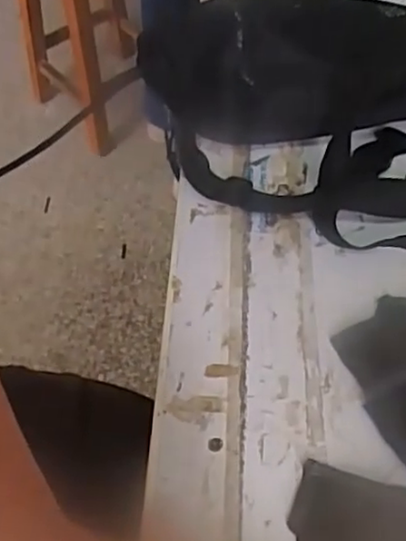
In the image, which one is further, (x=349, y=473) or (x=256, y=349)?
(x=256, y=349)

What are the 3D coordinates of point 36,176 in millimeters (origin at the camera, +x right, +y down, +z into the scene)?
(-407, -232, 1630)

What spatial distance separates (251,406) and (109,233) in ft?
3.630

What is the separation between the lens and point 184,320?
43.0 centimetres

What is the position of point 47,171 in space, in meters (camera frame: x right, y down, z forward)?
(-0.378, -0.244, 1.618)

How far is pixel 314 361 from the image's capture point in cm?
40.6

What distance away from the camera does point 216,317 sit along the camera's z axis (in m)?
0.430

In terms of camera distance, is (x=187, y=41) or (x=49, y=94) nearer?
(x=187, y=41)

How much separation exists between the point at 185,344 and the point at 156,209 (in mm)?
1096

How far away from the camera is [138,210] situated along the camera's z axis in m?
1.496

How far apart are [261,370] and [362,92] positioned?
207 millimetres

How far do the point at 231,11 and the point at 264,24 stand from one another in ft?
0.090

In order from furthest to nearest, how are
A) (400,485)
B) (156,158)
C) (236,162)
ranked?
(156,158)
(236,162)
(400,485)

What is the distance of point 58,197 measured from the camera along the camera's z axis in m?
1.603

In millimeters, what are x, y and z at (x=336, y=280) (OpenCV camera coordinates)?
(90, 7, 443)

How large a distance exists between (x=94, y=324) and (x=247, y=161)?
0.896 metres

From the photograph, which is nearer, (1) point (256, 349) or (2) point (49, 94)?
(1) point (256, 349)

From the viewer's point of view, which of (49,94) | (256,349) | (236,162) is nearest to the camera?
(256,349)

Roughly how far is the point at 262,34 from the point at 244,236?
0.148m

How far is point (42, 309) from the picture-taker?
1379mm

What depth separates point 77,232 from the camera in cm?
147.1

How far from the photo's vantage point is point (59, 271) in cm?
141.0

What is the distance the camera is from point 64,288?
1.381 meters
